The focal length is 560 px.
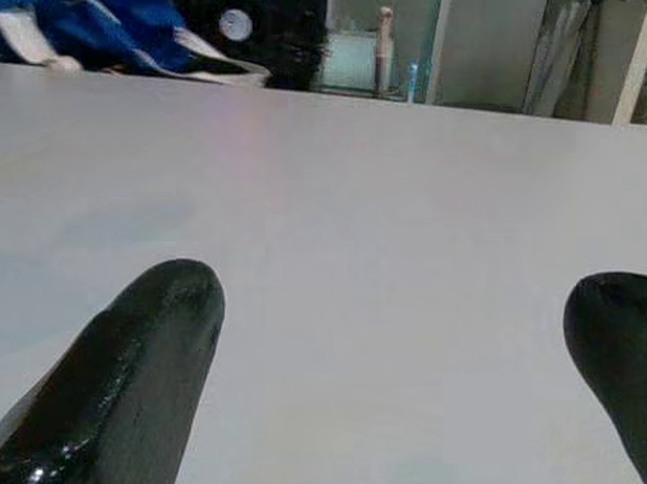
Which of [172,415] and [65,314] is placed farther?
[65,314]

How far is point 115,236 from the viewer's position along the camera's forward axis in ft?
0.958

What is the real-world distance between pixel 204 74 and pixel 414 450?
0.720 m

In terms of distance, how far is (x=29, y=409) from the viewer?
0.062 metres

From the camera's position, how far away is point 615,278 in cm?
8.9

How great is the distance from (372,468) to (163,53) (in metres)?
0.803

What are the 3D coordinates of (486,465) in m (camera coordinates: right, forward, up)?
(0.049, 0.164, -0.067)

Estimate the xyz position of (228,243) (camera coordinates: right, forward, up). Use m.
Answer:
(-0.048, 0.293, -0.001)

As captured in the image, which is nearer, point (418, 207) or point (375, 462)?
point (375, 462)

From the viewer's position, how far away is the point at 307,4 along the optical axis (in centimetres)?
114.2

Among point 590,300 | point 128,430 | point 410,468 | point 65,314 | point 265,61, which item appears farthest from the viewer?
point 265,61

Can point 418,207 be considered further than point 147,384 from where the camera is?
Yes

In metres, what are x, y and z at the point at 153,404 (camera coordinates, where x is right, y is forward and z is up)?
(-0.022, 0.073, -0.021)

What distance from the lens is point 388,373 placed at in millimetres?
202

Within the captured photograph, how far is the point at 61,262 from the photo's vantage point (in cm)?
26.2

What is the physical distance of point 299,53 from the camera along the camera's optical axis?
1053 mm

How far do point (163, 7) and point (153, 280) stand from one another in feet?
2.837

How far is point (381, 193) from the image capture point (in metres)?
0.387

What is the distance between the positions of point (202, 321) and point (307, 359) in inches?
4.63

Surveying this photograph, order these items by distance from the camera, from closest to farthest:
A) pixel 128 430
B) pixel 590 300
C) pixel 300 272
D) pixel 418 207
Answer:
1. pixel 128 430
2. pixel 590 300
3. pixel 300 272
4. pixel 418 207

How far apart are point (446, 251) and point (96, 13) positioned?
69.8 centimetres

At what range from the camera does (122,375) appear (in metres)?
0.066
